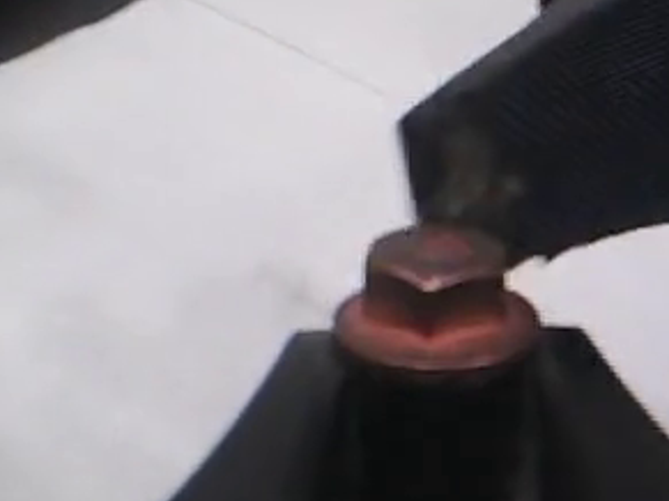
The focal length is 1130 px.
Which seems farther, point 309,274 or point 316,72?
point 316,72

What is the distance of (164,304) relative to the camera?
1.952ft

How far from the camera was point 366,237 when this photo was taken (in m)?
0.682

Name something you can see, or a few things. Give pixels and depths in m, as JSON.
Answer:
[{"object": "copper bolt", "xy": [433, 297], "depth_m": 0.104}]

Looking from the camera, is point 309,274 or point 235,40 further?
point 235,40

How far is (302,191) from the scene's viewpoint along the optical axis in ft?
2.295

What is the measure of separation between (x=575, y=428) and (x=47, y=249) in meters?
0.538

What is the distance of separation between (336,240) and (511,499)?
566 millimetres

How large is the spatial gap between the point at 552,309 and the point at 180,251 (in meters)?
0.221

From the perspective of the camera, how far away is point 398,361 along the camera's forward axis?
0.103m

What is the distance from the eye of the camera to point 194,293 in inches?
23.92

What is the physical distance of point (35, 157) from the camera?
66.2cm

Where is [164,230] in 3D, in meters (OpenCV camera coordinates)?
(-0.093, -0.012, 0.641)

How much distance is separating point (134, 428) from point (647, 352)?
30.7 centimetres

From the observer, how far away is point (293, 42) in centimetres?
80.1

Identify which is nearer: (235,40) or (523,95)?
(523,95)

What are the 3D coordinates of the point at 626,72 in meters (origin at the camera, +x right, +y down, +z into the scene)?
(0.034, -0.021, 0.131)

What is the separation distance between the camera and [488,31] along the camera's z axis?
0.711 meters
